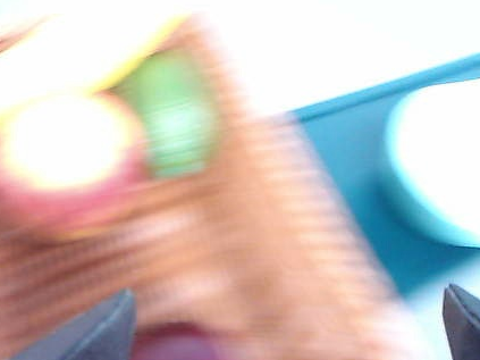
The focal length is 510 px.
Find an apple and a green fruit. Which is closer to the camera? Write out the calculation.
Apple: pixel (59, 170), depth ≈ 25.1 cm
Green fruit: pixel (167, 92), depth ≈ 30.2 cm
Compare the depths: 25.1 < 30.2
Closer: apple
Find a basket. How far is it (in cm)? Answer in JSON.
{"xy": [243, 248], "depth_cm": 30.7}
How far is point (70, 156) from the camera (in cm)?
25.5
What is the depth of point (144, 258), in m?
0.305
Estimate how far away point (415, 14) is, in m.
0.499
